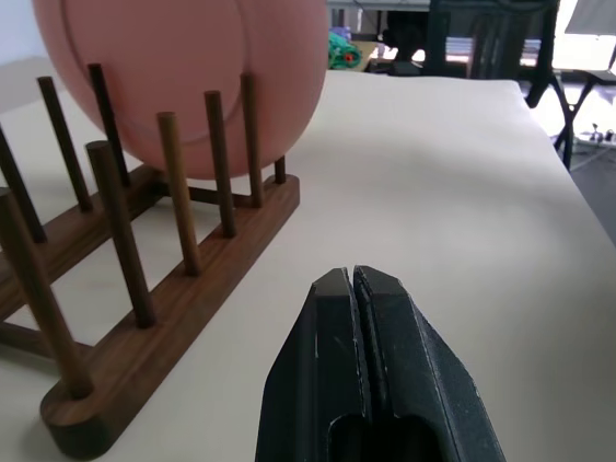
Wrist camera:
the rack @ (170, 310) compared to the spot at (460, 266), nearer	The rack @ (170, 310).
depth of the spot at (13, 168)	0.218 m.
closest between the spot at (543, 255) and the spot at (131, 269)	The spot at (131, 269).
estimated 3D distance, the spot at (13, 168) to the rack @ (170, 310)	0.114 m.
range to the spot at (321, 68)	0.245 m.
